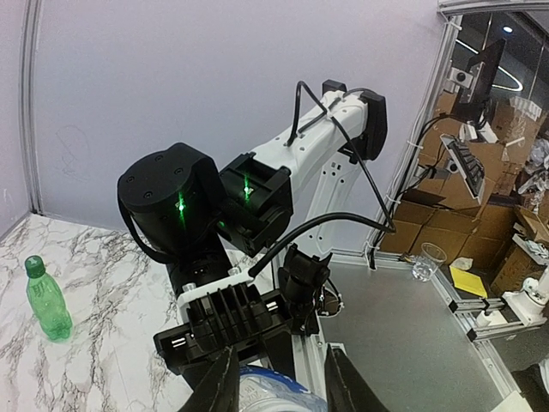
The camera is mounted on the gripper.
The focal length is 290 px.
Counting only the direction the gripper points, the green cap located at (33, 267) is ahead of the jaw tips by 17.8 centimetres.
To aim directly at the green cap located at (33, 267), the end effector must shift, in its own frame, down.
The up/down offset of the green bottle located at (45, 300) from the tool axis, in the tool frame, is 17.1 centimetres down.
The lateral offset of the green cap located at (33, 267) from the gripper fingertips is 34.8 centimetres left.
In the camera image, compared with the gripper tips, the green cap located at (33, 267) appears higher.
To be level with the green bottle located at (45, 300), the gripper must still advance 17.6 centimetres.
